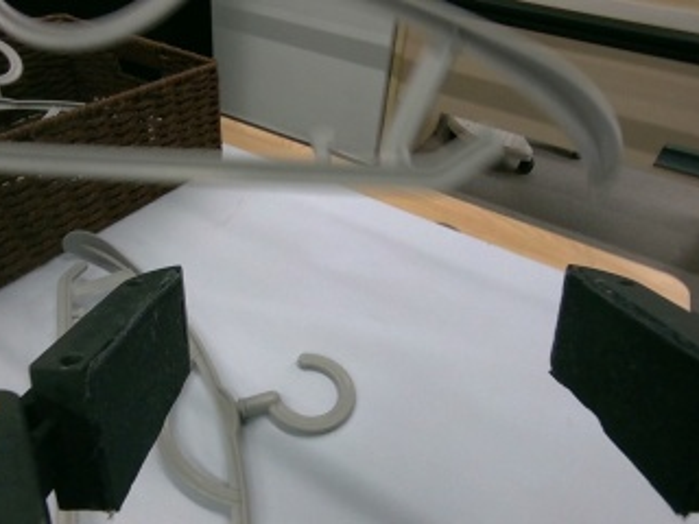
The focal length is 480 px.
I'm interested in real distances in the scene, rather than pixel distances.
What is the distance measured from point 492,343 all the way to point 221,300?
0.729ft

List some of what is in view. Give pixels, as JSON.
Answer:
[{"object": "raised hanger", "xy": [195, 167]}]

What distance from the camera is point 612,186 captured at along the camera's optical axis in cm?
187.0

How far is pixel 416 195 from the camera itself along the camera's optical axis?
0.586 meters

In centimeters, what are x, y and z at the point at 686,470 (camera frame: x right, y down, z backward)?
(4.9, 3.0, -7.1)

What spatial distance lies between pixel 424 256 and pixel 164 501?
0.302 metres

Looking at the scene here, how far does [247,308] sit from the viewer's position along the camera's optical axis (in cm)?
38.5

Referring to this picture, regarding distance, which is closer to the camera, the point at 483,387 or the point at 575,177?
the point at 483,387

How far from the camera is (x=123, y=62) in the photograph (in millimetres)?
578

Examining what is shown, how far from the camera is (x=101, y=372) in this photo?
66mm

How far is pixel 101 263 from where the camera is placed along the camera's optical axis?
40.2 cm

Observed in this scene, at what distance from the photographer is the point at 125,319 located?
0.075 meters

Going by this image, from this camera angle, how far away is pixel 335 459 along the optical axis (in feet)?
0.966

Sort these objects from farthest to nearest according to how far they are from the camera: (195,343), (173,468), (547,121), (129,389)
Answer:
(547,121), (195,343), (173,468), (129,389)

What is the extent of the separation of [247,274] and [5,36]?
0.420 meters

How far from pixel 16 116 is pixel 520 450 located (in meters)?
0.606

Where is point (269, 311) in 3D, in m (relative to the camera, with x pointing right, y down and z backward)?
(-0.065, 0.040, -0.386)

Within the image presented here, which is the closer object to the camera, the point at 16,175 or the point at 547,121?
the point at 16,175
